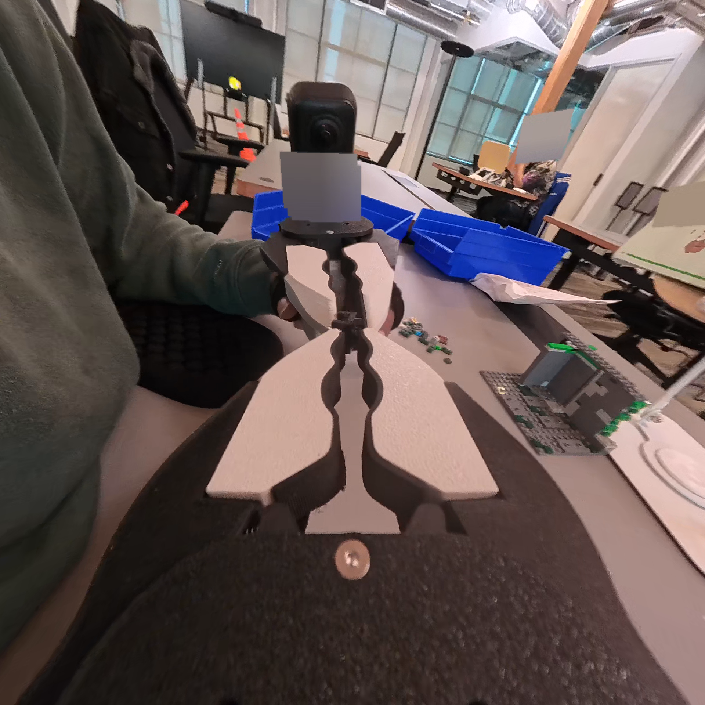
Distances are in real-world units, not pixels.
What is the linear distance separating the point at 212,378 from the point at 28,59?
0.23 meters

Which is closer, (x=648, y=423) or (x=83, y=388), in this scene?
(x=83, y=388)

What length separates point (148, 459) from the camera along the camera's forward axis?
215 millimetres

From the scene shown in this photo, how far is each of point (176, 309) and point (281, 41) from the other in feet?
20.53

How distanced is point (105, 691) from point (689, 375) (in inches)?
20.11

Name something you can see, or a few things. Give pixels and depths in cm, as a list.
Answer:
- studded baseplate (564, 397): 37.0 cm

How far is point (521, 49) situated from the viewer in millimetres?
4697

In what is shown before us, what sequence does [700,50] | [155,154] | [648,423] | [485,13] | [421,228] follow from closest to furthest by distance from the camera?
1. [648,423]
2. [421,228]
3. [155,154]
4. [700,50]
5. [485,13]

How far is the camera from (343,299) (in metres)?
0.22

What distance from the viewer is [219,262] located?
0.32m

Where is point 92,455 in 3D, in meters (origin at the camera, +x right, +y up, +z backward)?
(-0.157, -0.062, -0.178)

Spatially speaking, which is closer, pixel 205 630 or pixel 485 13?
pixel 205 630

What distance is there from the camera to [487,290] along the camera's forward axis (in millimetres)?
635

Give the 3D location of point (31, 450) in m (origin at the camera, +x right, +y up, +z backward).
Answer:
(-0.150, -0.046, -0.138)

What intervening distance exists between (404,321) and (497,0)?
243.07 inches

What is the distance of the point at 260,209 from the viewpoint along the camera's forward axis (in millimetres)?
488

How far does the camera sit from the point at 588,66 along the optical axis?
164.46 inches

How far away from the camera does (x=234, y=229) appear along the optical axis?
0.60 metres
